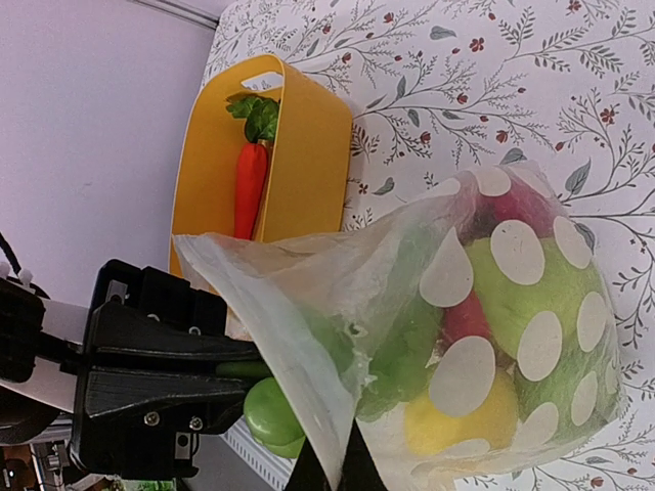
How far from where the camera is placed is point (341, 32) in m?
0.40

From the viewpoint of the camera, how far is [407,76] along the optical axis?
0.33 metres

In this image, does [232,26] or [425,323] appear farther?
[232,26]

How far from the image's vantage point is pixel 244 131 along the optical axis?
47.7 cm

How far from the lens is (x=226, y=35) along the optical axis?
62.8cm

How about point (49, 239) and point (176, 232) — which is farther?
point (49, 239)

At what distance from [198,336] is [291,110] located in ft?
0.79

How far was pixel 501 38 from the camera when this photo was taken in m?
0.26

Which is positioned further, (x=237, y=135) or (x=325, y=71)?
(x=237, y=135)

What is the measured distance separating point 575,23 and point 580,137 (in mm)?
111

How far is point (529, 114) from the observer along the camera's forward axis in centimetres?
24.9

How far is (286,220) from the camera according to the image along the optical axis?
1.003 ft

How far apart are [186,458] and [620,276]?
303 mm

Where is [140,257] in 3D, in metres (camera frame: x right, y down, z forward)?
(-0.428, 0.031, 0.716)

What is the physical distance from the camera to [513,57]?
0.837 ft

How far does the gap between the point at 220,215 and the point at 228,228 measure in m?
0.02

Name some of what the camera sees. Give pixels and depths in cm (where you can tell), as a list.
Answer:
- zip-top bag (522, 251)
- yellow tub (308, 153): 31.7 cm
- orange-red carrot (248, 188): 46.3 cm

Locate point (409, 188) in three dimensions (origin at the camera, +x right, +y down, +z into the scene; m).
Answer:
(0.078, -0.053, 0.330)
